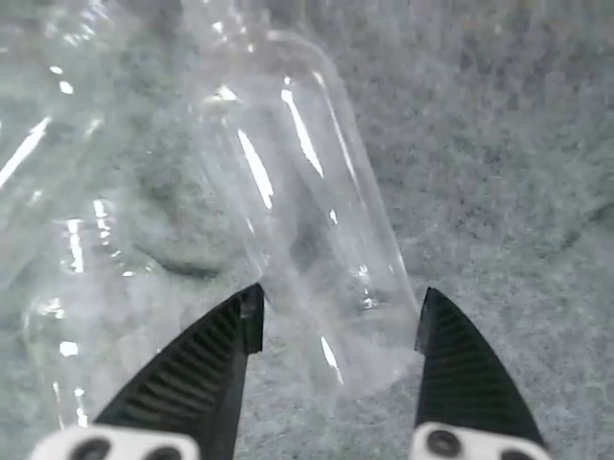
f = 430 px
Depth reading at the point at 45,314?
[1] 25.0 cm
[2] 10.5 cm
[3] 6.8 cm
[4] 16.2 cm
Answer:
4
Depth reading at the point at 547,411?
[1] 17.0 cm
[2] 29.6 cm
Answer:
1
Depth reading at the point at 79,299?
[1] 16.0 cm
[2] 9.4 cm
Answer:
1
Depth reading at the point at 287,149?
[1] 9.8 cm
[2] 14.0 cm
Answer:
2
